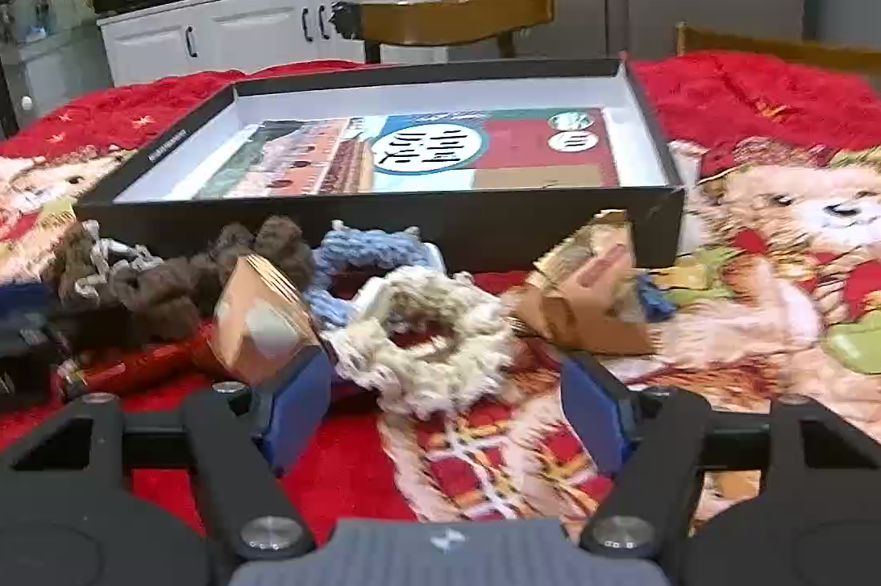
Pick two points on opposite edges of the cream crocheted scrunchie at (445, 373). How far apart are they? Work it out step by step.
Actual size: about 5.1 cm
Edges: (376, 293), (479, 398)
Size in pixels = sqrt((479 - 376)^2 + (398 - 293)^2) = 147 px
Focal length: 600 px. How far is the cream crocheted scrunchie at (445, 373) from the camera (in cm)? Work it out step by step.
Depth = focal length * actual size / size in pixels = 600 * 5.1 / 147 = 20.8 cm
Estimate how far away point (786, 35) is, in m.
1.293
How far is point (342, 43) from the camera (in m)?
1.858
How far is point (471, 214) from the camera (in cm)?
25.8
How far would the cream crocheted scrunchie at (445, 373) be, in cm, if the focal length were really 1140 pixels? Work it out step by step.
Depth = focal length * actual size / size in pixels = 1140 * 5.1 / 147 = 39.6 cm
